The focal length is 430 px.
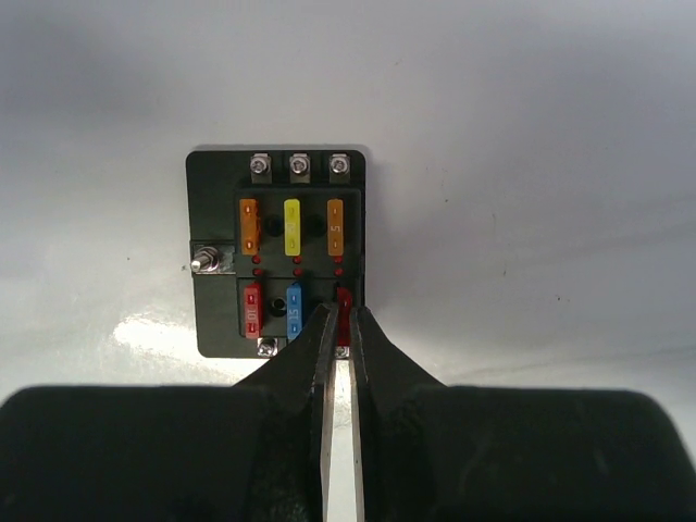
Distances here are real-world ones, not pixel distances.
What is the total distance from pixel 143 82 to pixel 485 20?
0.13 metres

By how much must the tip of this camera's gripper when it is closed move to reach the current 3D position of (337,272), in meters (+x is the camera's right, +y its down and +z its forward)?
(0.001, -0.015, 0.000)

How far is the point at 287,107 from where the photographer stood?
0.526 ft

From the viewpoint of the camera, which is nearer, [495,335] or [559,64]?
[559,64]

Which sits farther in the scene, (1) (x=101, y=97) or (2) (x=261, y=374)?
(1) (x=101, y=97)

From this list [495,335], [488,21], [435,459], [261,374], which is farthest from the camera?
[495,335]

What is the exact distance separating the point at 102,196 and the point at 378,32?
0.12 metres

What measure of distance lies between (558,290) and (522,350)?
29 millimetres

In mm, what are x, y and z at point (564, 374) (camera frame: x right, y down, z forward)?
(91, 47, 180)

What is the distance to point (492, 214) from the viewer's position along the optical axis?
0.548 ft

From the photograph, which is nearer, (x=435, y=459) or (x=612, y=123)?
(x=435, y=459)

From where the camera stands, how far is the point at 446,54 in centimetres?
15.6

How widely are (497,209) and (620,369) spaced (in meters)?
0.09

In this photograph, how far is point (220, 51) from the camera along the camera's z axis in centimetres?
15.7

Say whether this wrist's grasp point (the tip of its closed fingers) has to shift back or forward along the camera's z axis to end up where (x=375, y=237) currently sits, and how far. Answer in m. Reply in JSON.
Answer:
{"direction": "forward", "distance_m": 0.021}

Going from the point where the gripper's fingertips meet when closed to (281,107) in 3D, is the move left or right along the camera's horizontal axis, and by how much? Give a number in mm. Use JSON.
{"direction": "left", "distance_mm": 21}

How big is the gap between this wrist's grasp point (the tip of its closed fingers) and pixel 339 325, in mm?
4

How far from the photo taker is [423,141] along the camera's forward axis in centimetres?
16.2

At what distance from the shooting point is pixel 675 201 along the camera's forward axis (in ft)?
0.54

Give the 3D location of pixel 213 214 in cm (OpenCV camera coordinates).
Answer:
(-5.3, -1.9, 16.4)

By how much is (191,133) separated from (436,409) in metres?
0.16

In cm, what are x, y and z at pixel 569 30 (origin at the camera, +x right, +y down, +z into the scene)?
(7.9, -8.5, 15.4)

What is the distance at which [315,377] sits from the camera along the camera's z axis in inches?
3.50

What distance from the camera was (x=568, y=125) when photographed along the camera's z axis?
16.0 cm

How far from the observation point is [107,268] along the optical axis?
0.17m

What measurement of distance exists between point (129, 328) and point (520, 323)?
0.16 metres

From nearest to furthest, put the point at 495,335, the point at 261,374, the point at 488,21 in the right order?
the point at 261,374, the point at 488,21, the point at 495,335
